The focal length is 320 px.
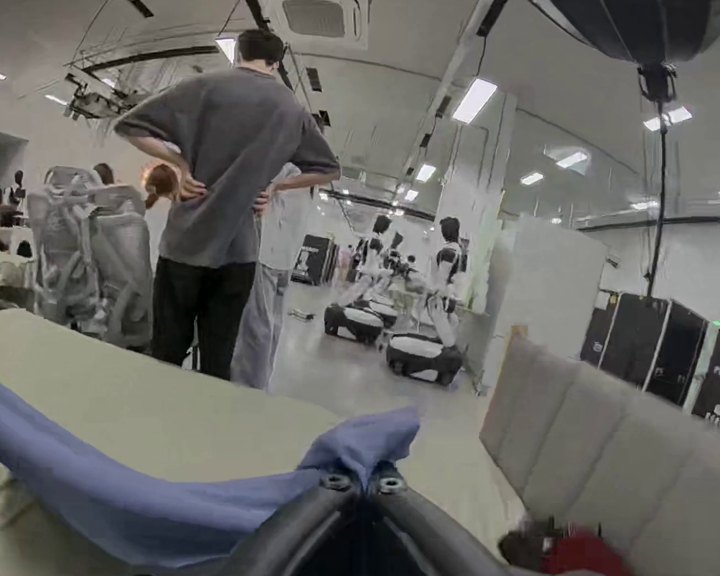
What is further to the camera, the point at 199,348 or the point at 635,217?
the point at 635,217

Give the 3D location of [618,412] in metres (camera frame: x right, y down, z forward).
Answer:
(0.439, 0.197, 0.386)

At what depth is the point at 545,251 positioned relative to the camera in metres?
2.635

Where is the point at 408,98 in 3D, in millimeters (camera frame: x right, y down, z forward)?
(936, -3852, 5672)

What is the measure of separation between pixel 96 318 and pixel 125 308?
0.163m

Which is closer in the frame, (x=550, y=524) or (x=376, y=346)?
(x=550, y=524)

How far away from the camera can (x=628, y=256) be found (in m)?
5.314

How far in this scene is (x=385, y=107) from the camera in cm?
596.9

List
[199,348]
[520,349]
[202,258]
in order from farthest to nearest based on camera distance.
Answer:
1. [199,348]
2. [202,258]
3. [520,349]

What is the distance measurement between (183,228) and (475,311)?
298.4 cm

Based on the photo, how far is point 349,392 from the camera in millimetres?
2199

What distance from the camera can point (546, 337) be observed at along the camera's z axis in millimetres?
2665

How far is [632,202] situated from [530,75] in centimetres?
393.6

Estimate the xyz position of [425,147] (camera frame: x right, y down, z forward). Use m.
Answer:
(1.360, -3.005, 6.244)

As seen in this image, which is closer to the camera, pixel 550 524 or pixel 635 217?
pixel 550 524

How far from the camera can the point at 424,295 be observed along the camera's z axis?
302.2 centimetres

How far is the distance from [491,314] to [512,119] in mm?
4583

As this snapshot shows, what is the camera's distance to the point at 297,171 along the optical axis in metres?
1.142

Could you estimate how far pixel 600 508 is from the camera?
32.8cm

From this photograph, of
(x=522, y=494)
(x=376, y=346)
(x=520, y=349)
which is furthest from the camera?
(x=376, y=346)

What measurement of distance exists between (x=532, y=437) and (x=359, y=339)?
311.1 centimetres

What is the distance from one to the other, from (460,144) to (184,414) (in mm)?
6169

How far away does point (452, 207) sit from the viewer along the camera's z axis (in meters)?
5.595
